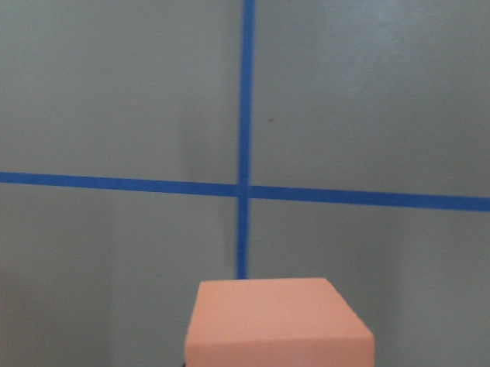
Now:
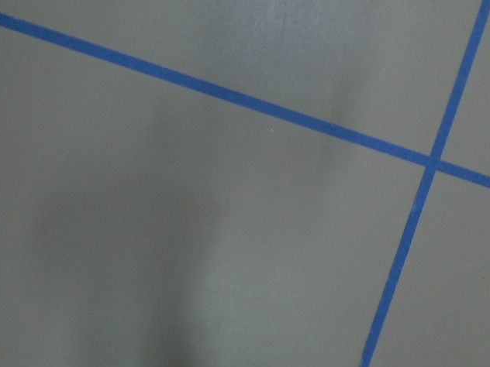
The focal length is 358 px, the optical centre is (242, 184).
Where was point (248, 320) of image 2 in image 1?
out of view
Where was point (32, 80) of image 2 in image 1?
[366, 244]
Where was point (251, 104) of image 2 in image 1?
out of view
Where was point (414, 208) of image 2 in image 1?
out of view
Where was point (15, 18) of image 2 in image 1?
[332, 188]
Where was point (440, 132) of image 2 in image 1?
out of view
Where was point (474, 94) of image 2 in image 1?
out of view
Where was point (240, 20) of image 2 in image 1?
out of view
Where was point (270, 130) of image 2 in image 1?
out of view
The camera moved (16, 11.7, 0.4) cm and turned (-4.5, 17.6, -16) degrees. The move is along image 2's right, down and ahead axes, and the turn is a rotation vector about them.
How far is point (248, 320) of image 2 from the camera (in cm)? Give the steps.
Same point in image 1: out of view, so can't triangulate
Depth by eye ≈ 30.2 cm
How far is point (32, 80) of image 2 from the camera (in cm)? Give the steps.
Same point in image 1: (366, 244)
Lens distortion: small
Without the rotation = (366, 244) rotated by (4.5, -17.6, 16) degrees = (236, 228)
Disparity in x = 236 - 32 = 204 px
Pixels from centre = 236 - 242 = -6 px
Depth = (focal length · move right - pixels from centre · move ahead) / disparity = (358 · 16 - (-6) · 0.4) / 204 = (5728 - (-2.4)) / 204 = 5730.4 / 204 = 28.1 cm
